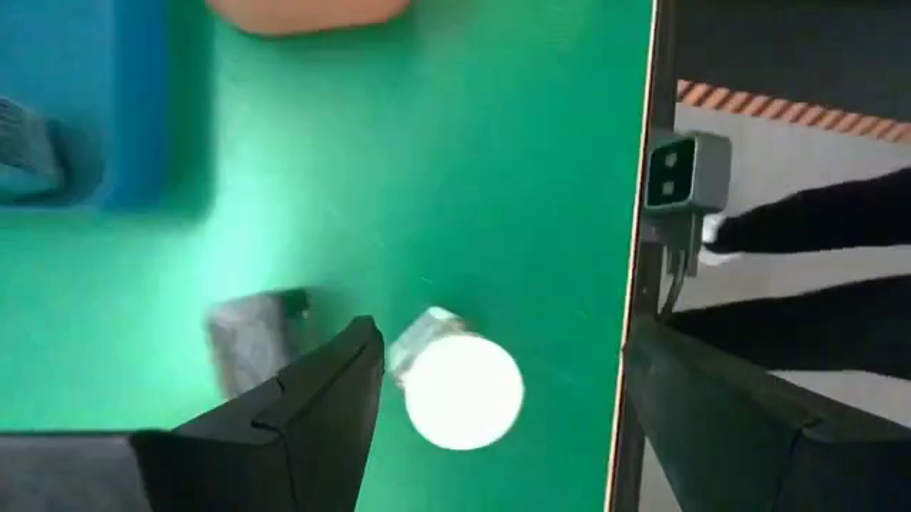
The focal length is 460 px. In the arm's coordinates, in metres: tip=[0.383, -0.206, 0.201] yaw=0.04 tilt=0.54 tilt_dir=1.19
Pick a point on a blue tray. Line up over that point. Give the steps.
Blue tray: at (83, 47)
Going straight down, the gripper lands at: (434, 334)
Gap right in the image ~ -0.184 m
Gap up in the image ~ 0.156 m
Image right, in the arm's axes = (cos(yaw), sin(yaw)) = (cos(0.04), sin(0.04)) = (0.999, 0.040)
Image up, in the arm's axes = (-sin(yaw), cos(yaw)) = (-0.040, 0.999)
Move = gap right * image right + gap up * image up = -0.184 * (0.999, 0.040) + 0.156 * (-0.040, 0.999) = (-0.190, 0.148) m
Goal = tip + move = (0.383, -0.206) + (-0.190, 0.148) = (0.193, -0.058) m
Length of the move = sqrt((-0.190)**2 + 0.148**2) = 0.241 m
Lined up before the move (within 0.02 m)? 0.241 >= 0.02, so no
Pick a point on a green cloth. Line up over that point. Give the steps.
Green cloth: at (406, 158)
Going straight down, the gripper lands at: (434, 334)
Gap right in the image ~ -0.004 m
Gap up in the image ~ 0.107 m
Image right, in the arm's axes = (cos(yaw), sin(yaw)) = (cos(0.04), sin(0.04)) = (0.999, 0.040)
Image up, in the arm's axes = (-sin(yaw), cos(yaw)) = (-0.040, 0.999)
Move = gap right * image right + gap up * image up = -0.004 * (0.999, 0.040) + 0.107 * (-0.040, 0.999) = (-0.008, 0.107) m
Goal = tip + move = (0.383, -0.206) + (-0.008, 0.107) = (0.375, -0.099) m
Length of the move = sqrt((-0.008)**2 + 0.107**2) = 0.107 m
Lined up before the move (within 0.02 m)? 0.107 >= 0.02, so no
